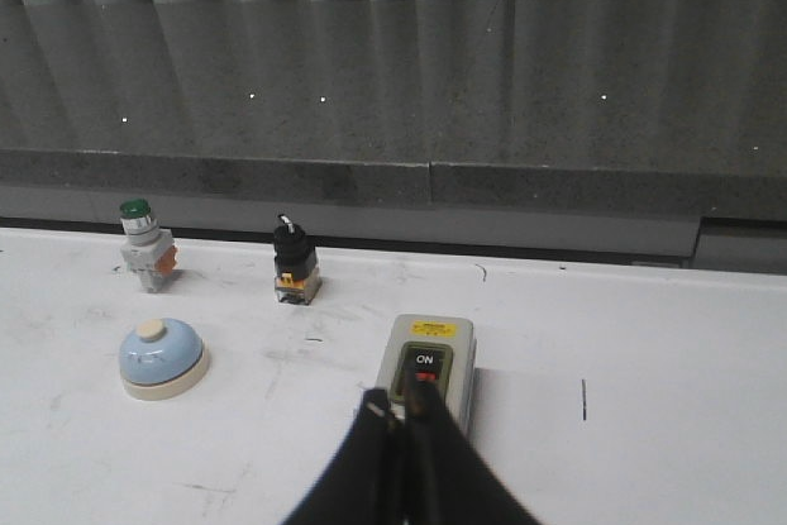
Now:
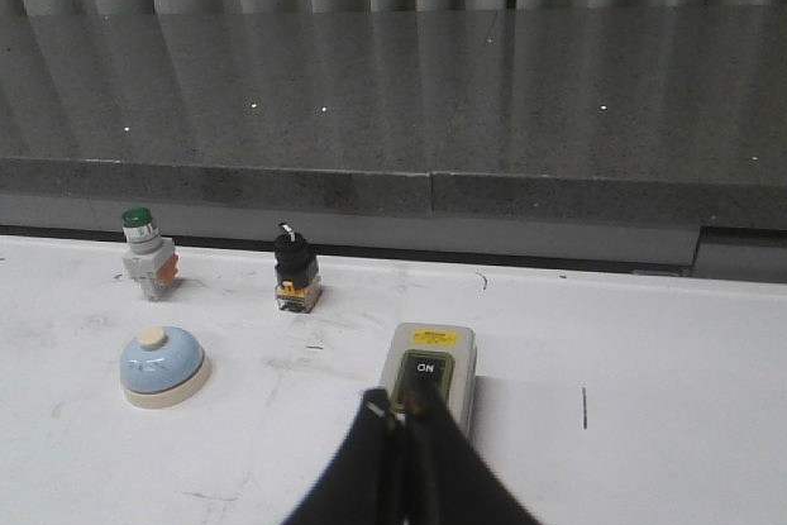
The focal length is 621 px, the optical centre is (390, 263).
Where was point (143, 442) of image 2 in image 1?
[143, 434]
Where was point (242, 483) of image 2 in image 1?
[241, 475]
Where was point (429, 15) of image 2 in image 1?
[428, 4]
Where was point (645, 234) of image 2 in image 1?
[645, 225]
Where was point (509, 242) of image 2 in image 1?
[508, 233]
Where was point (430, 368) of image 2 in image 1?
[430, 360]
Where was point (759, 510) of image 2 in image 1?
[758, 501]
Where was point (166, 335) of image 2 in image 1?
[165, 327]
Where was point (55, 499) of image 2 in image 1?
[55, 491]
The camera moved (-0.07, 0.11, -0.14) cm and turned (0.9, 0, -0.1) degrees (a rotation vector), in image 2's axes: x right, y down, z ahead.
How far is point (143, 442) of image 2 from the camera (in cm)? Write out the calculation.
Same point in image 1: (143, 434)
Lens distortion: small
With the camera's turn undone = (143, 434) rotated by (-0.9, 0, 0.1) degrees = (142, 444)
Disparity in y = 444 − 442 = 2 px, too small to triangulate
Depth by eye ≈ 42.5 cm
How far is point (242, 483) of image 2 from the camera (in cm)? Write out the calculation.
Same point in image 1: (241, 475)
Lens distortion: small
With the camera's turn undone = (241, 475) rotated by (-0.9, 0, 0.1) degrees = (240, 486)
Disparity in y = 486 − 483 = 3 px, too small to triangulate
Depth by eye ≈ 39.1 cm
